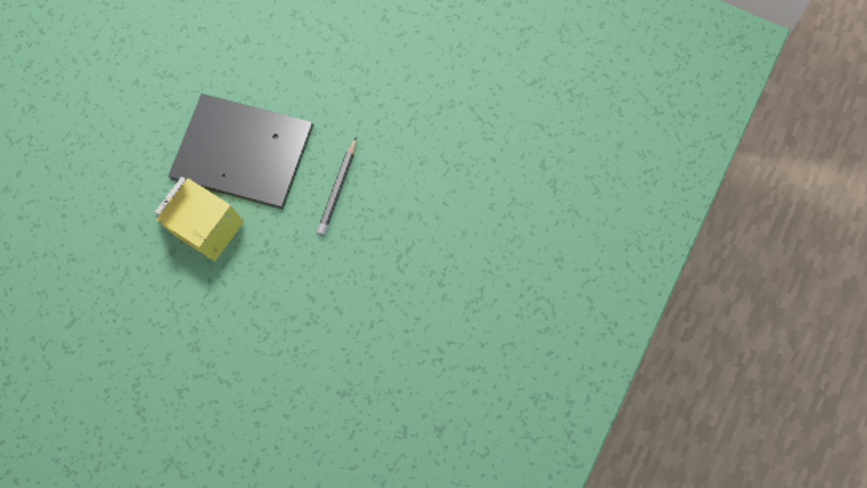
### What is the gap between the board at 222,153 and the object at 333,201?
around 47 millimetres

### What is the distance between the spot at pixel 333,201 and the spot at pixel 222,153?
around 146 millimetres

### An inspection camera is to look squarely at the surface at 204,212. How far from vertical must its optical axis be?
around 0 deg

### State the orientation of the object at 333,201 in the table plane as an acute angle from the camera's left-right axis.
around 72 deg

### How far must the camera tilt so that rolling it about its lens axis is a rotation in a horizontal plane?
around 16 deg

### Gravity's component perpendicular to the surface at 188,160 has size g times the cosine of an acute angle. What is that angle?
around 0 deg

